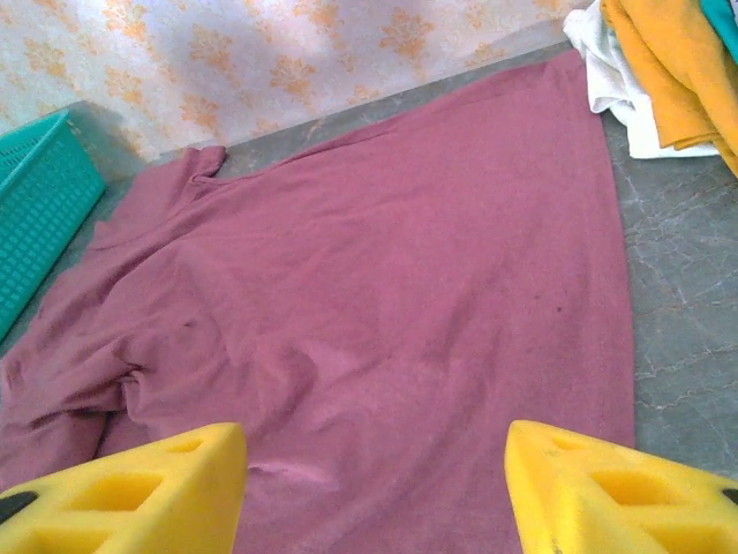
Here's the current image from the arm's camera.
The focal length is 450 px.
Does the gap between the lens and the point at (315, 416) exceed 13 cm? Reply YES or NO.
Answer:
YES
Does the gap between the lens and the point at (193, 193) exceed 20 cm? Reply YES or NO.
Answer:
YES
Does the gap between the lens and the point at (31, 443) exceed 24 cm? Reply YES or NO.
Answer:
YES
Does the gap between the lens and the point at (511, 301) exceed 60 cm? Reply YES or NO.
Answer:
NO
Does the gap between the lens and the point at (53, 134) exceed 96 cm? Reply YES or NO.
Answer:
NO
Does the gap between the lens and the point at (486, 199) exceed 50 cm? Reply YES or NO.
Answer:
NO
